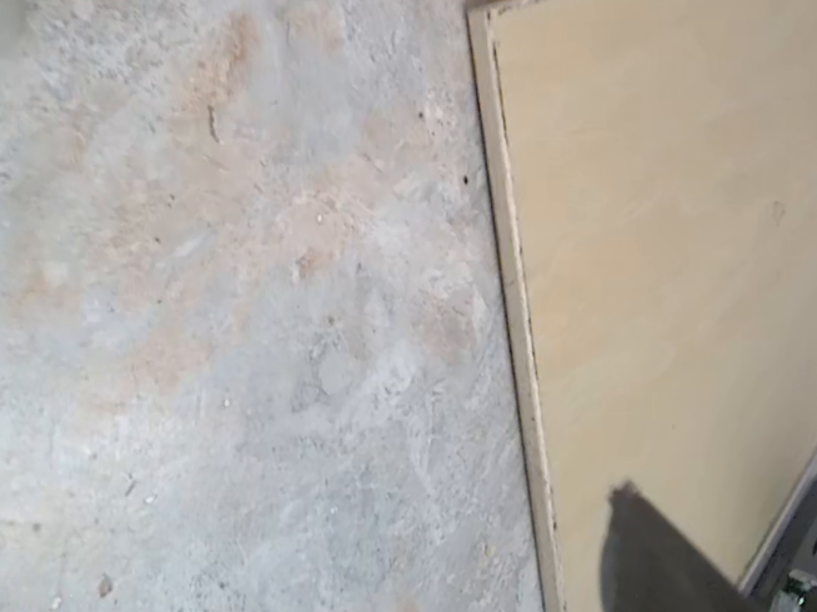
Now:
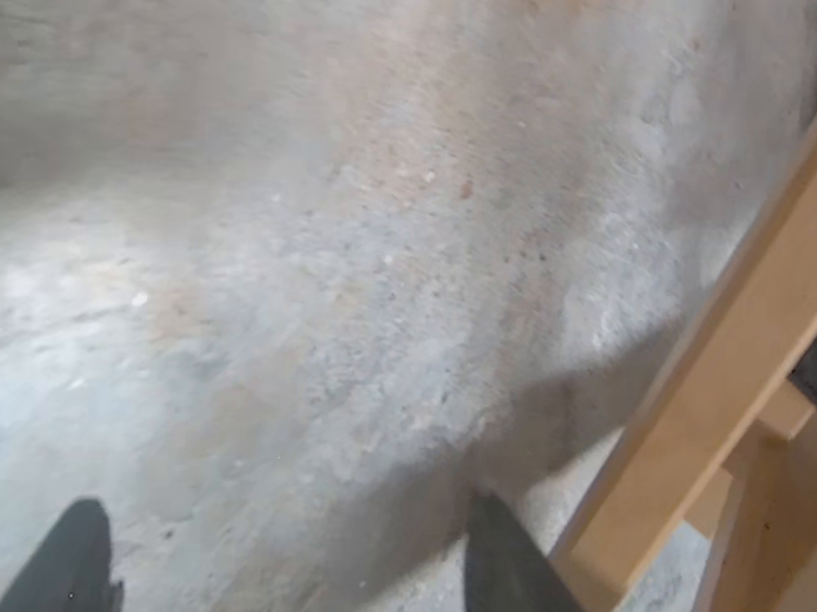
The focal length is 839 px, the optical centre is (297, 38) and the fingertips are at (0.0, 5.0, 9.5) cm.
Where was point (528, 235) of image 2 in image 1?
[198, 577]
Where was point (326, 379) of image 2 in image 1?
out of view
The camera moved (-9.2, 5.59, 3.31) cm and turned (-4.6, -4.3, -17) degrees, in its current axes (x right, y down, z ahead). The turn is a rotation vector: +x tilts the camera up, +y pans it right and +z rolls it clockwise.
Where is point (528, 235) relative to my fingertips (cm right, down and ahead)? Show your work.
Same point in image 1: (198, 577)
Lens distortion: small
With the camera's turn undone = (198, 577) rotated by (4.6, 4.3, 17) degrees = (129, 442)
Parallax in x = 129 − 528 = -399 px
Pixels from centre = 129 − 297 = -168 px
Depth = (focal length × move right − pixels from centre × move ahead) ÷ parallax = (839 × (-9.2) − (-168) × 3.31) ÷ (-399) = (-7718.8 − (-556.08)) ÷ (-399) = -7162.72 ÷ (-399) = 18.0 cm
Right of the camera ≈ 4.9 cm
Down from the camera ≈ 3.9 cm
From the fingertips = (right, down, depth) − fingertips = (4.9, 3.9, 18.0) − (0.0, 5.0, 9.5) = (4.9, -1.1, 8.5) cm
Between the fingers? no
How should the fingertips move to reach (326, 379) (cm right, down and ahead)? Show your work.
Same point in image 1: out of view, so can't triangulate
Estimated depth ≈ 15.4 cm
Right of the camera ≈ 0.5 cm
Down from the camera ≈ 5.8 cm
From the fingertips = (right, down, depth) − fingertips = (0.5, 5.8, 15.4) − (0.0, 5.0, 9.5) = (0.5, 0.8, 5.9) cm
Between the fingers? no
